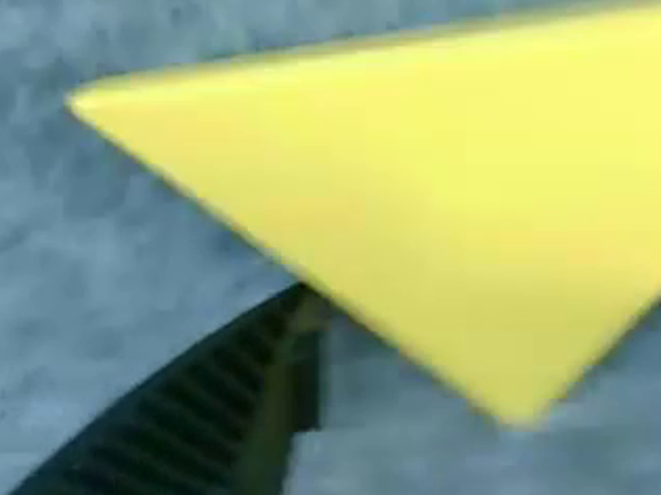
the surface at <30, 168>-the surface at <223, 481> closer to camera: the surface at <223, 481>
distance camera to the surface at <164, 225>: 0.122 m
measured depth of the surface at <561, 160>: 0.103 m
